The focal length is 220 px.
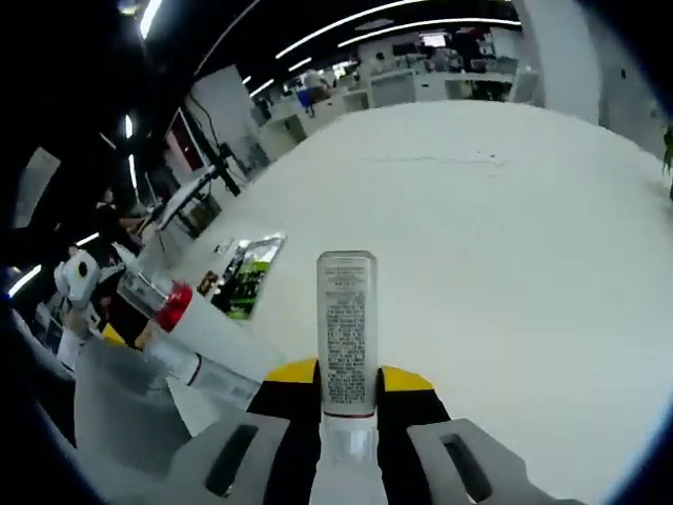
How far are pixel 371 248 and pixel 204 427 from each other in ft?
1.018

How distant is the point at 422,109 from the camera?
634mm

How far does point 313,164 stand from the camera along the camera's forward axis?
0.546 metres

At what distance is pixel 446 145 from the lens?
38.3 cm

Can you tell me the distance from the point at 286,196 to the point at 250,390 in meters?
0.404

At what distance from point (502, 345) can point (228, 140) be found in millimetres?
4614

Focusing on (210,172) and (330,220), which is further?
(210,172)

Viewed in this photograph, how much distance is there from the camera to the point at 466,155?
0.337 m

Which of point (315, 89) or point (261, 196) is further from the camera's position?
point (315, 89)

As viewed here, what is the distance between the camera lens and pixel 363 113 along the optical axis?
86.1 cm

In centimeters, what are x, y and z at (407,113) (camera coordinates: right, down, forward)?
(20.6, -54.1, 65.1)

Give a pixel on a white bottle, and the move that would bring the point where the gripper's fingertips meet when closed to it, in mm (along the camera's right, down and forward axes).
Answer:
[347, 316], offset (-13, -31, -29)

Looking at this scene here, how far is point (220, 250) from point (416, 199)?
40.4 centimetres

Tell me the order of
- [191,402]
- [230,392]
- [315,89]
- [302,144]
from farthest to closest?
1. [315,89]
2. [302,144]
3. [191,402]
4. [230,392]

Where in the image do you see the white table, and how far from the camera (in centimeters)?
(506, 210), 22.4 centimeters

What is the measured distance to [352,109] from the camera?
2132 millimetres

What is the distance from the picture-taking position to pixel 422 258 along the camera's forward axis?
228 millimetres

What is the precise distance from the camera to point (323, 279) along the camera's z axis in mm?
100

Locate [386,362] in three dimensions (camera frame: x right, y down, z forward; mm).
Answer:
(30, 83, 171)

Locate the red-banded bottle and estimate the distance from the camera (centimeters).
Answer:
(168, 305), 10.7 centimeters
